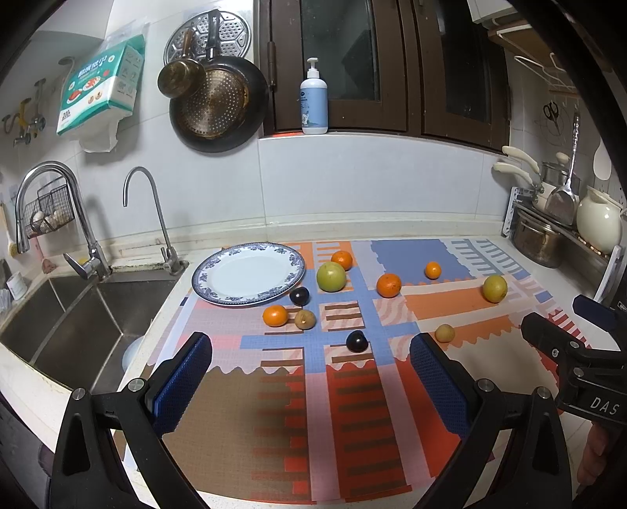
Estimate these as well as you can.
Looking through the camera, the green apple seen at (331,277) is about 37.9cm away.
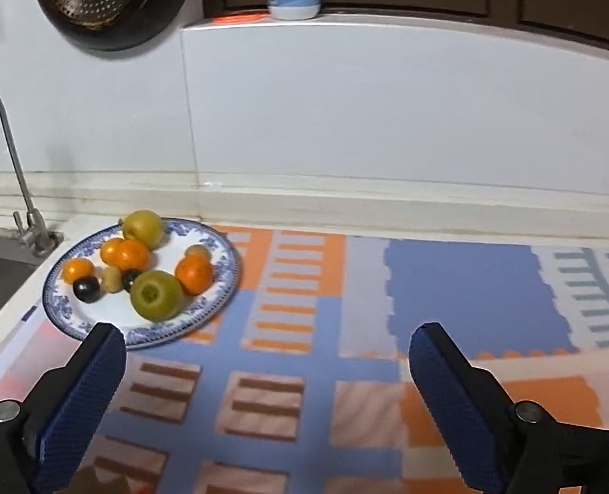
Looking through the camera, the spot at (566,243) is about 46.3cm away.
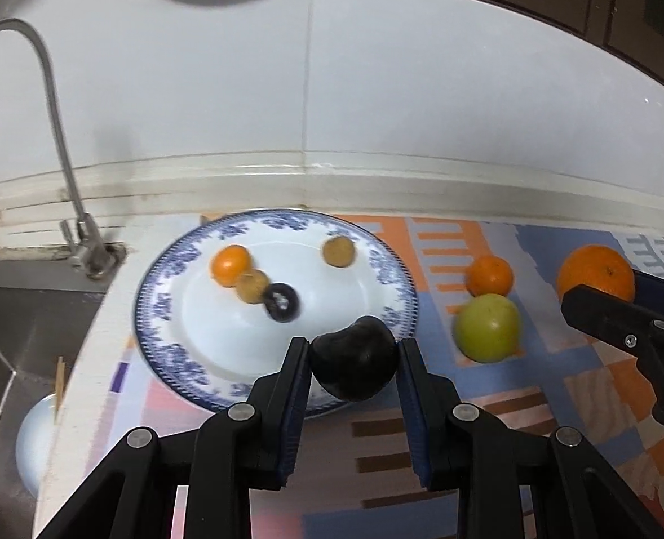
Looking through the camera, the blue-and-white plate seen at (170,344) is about 21.5cm away.
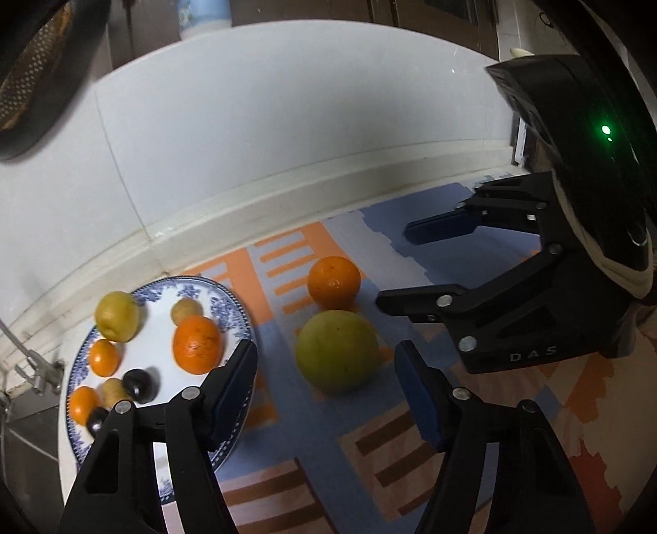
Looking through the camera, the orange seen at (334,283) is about 17.8cm away.
